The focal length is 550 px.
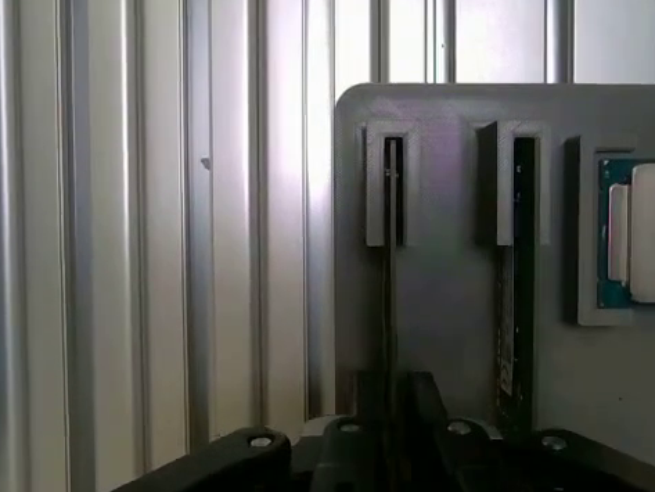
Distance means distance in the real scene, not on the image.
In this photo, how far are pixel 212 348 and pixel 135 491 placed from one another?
0.336ft

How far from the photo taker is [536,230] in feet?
0.47

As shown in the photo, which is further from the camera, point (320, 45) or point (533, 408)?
point (320, 45)

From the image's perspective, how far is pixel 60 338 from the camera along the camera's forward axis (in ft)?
0.61

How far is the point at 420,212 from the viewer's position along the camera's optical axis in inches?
6.76

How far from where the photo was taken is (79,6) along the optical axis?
0.592ft

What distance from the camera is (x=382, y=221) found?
0.15 m

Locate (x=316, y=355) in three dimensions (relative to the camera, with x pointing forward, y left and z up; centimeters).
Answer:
(18.6, 0.3, -3.7)

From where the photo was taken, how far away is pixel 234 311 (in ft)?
0.61

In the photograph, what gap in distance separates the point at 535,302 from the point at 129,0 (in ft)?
0.52

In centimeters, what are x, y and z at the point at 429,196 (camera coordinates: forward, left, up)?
(17.1, -3.3, 1.6)

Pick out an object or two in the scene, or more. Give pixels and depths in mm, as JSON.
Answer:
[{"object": "table", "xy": [118, 160], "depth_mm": 181}, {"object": "grey holder block", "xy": [450, 341], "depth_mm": 174}, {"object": "ram", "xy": [391, 246], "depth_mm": 152}]

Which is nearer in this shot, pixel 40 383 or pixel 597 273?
pixel 597 273

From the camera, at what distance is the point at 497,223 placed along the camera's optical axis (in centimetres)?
15.0

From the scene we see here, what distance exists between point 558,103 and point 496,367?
87 mm

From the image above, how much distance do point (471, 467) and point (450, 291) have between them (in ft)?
0.28

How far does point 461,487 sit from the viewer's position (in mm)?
85
